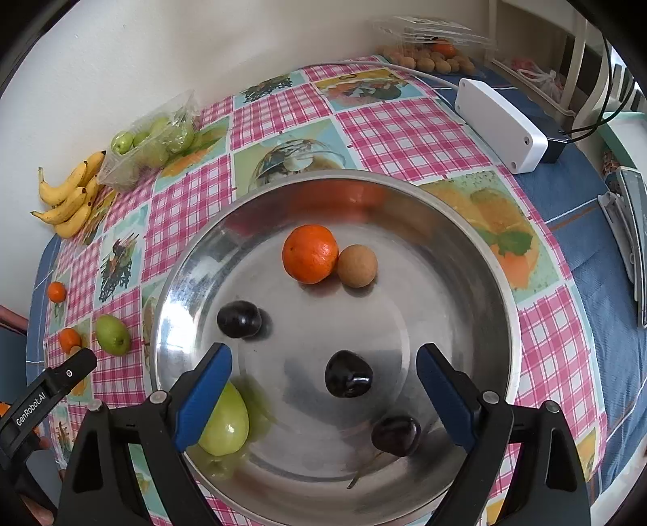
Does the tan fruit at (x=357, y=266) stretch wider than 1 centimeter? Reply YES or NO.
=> YES
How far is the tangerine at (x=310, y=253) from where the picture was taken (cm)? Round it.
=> Its depth is about 14 centimeters.
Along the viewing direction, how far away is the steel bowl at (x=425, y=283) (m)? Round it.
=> Estimated at 0.15 meters.
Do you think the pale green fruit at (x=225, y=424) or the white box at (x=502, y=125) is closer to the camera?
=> The pale green fruit.
